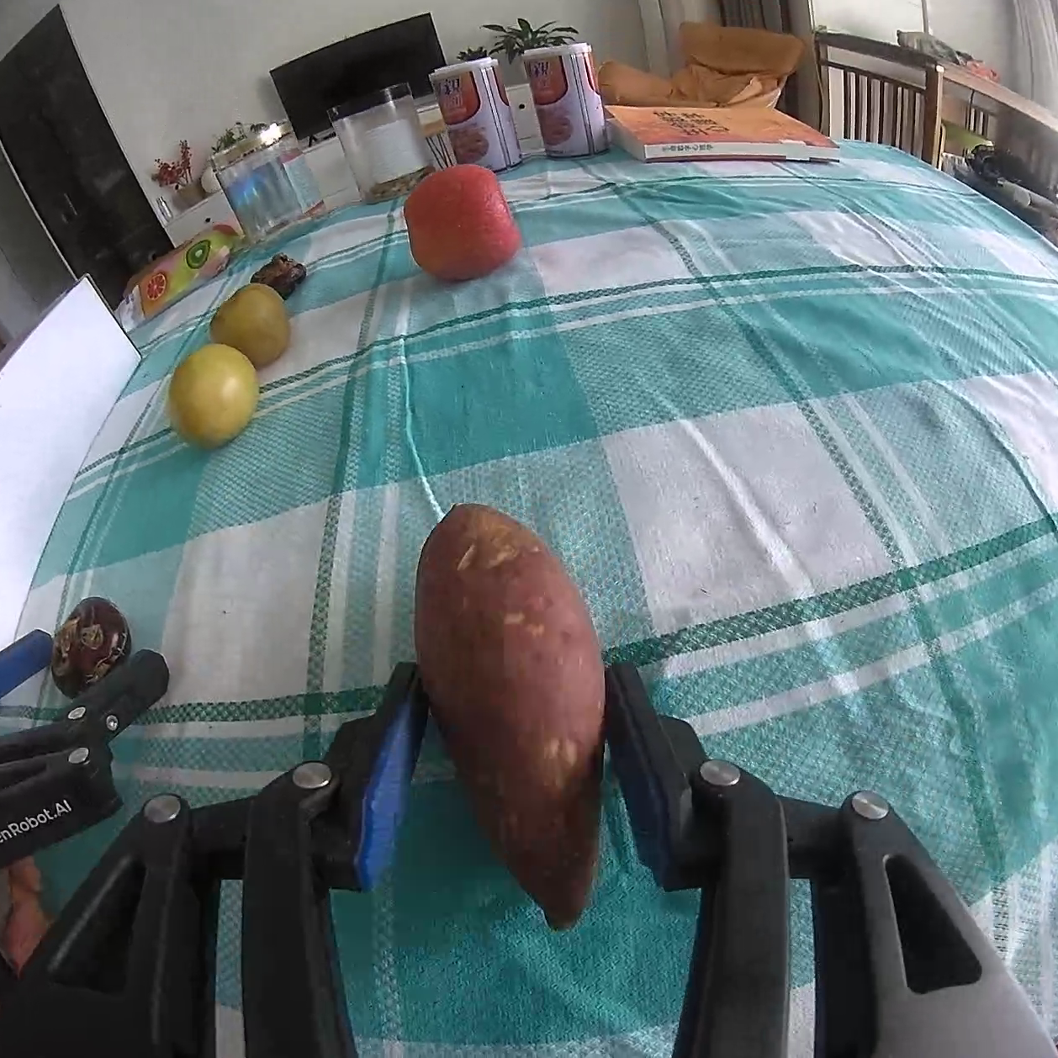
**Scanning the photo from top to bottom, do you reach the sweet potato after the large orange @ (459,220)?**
Yes

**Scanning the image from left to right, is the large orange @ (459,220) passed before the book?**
Yes

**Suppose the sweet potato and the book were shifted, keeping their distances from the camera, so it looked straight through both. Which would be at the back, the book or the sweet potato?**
The book

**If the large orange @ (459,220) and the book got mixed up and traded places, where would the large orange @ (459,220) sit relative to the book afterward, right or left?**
Right

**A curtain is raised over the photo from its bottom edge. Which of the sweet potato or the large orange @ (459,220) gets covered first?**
The sweet potato

